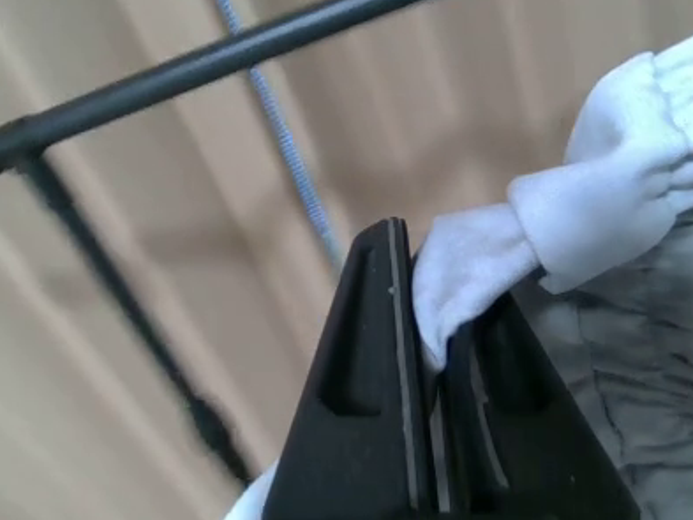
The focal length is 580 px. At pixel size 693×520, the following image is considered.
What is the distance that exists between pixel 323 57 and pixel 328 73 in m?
0.01

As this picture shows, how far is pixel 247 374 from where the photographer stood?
2.644 feet

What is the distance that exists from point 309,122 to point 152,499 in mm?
782

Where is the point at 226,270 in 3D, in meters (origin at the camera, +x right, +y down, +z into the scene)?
(-0.145, 0.013, 0.709)

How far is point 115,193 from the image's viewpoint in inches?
25.84

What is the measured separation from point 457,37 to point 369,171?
0.537ft

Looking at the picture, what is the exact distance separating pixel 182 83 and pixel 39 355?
61.0 centimetres

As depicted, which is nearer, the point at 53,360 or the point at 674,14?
the point at 674,14

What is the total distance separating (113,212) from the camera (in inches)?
26.43

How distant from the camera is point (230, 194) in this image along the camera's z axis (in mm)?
640

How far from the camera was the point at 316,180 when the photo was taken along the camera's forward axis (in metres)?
0.62

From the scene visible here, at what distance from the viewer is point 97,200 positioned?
2.177ft

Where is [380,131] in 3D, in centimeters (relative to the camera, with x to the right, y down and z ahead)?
(3.4, -12.9, 57.6)

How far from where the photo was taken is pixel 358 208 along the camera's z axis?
2.084ft

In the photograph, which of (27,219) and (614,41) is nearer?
(614,41)

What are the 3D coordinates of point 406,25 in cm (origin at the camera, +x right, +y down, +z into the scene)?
(5.3, -20.7, 50.4)

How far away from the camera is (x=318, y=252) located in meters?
0.67

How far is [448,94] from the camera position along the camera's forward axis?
0.54 meters

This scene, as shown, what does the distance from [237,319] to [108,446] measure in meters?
0.39

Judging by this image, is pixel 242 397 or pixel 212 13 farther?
pixel 242 397

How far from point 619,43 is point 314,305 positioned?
0.44 m
